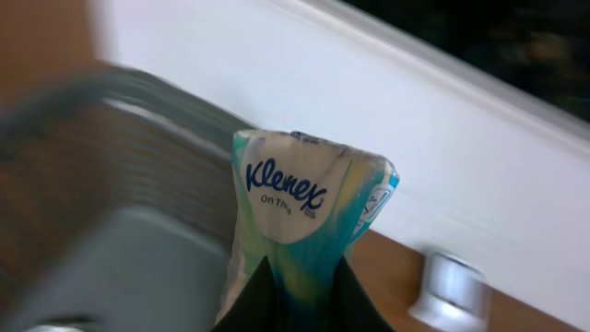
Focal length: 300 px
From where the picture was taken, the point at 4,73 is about 17.6 inches away.
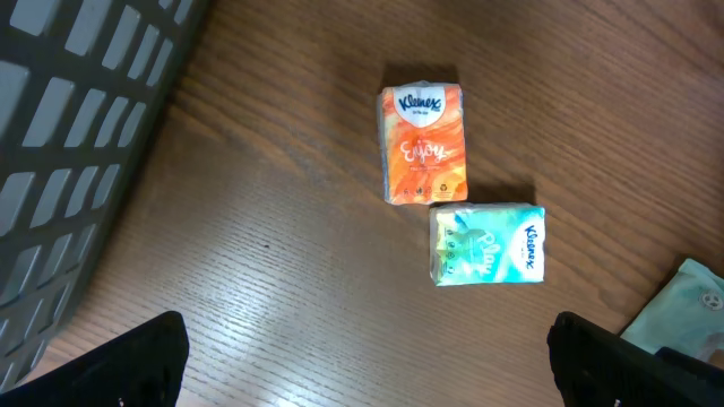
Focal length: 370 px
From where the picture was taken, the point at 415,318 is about 10.7 inches away.
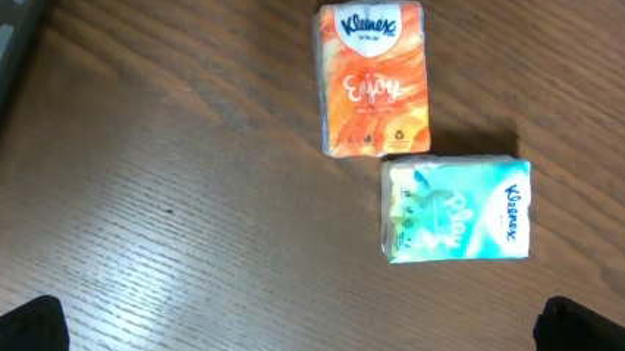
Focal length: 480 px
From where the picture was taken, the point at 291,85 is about 10.0 inches away.
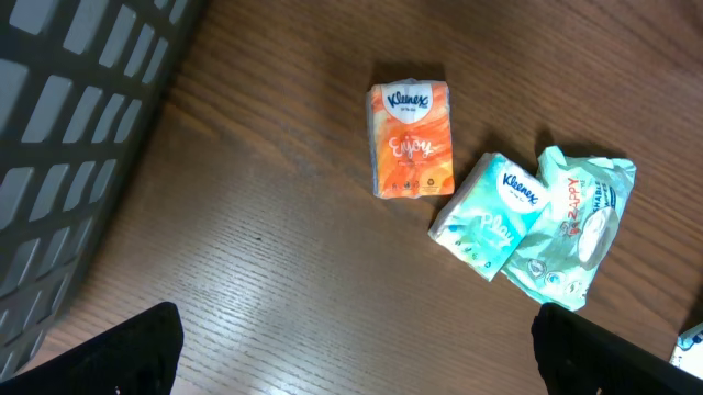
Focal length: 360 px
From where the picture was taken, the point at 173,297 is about 10.1 inches away.
